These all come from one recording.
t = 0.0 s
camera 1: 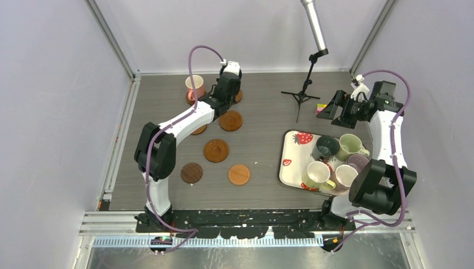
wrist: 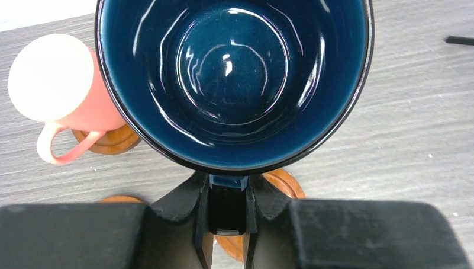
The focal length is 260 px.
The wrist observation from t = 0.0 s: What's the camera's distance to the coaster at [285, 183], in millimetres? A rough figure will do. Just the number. 286
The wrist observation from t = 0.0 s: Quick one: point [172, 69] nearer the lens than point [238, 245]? Yep.
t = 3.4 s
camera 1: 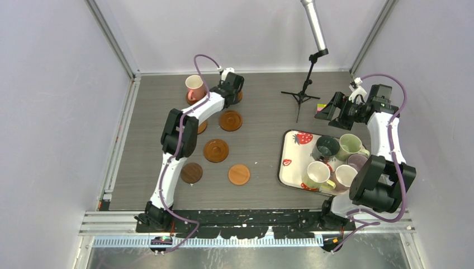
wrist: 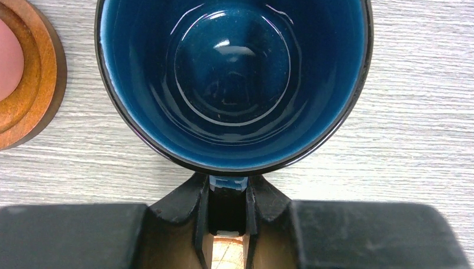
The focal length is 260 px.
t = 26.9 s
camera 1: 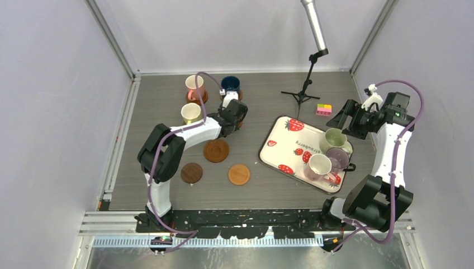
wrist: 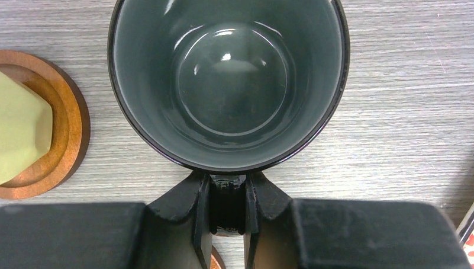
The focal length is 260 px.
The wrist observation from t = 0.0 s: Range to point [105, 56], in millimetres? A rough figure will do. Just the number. 82
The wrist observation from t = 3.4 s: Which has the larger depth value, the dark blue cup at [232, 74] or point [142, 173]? point [142, 173]
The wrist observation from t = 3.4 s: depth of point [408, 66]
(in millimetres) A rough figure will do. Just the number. 187
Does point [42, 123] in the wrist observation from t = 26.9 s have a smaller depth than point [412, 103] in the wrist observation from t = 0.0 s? Yep.
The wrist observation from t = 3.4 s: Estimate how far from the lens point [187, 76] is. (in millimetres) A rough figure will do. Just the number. 141
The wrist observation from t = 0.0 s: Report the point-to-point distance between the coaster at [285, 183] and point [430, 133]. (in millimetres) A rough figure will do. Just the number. 174
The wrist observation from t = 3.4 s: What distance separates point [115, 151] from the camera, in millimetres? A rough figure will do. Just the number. 174
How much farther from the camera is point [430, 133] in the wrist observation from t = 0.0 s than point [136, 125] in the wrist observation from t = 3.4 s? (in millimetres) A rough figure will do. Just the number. 209
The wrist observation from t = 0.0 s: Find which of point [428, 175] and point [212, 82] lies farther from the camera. point [428, 175]
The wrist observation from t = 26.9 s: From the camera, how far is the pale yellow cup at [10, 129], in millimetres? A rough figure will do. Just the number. 136
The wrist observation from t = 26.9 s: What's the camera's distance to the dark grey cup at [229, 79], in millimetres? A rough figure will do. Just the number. 169
